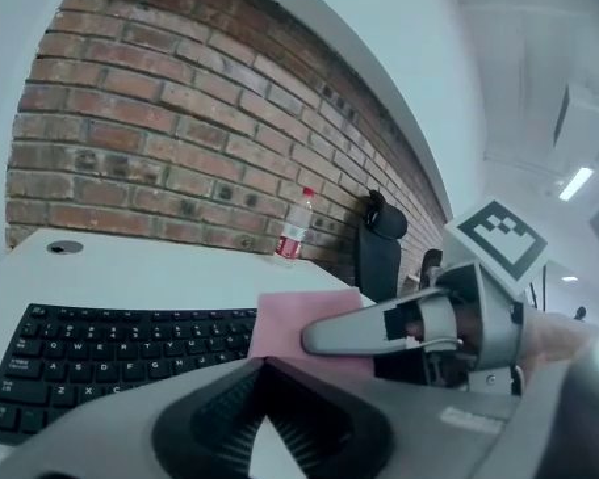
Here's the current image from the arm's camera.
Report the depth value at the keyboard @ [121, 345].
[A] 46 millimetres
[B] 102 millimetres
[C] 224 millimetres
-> B
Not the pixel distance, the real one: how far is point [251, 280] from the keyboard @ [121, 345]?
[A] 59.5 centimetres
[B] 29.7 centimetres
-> B
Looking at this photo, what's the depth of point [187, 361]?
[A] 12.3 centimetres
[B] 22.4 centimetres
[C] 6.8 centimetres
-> A
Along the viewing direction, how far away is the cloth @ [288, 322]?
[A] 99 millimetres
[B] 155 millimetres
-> B
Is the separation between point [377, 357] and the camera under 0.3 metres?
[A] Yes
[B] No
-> A
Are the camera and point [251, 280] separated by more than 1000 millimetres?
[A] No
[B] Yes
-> A
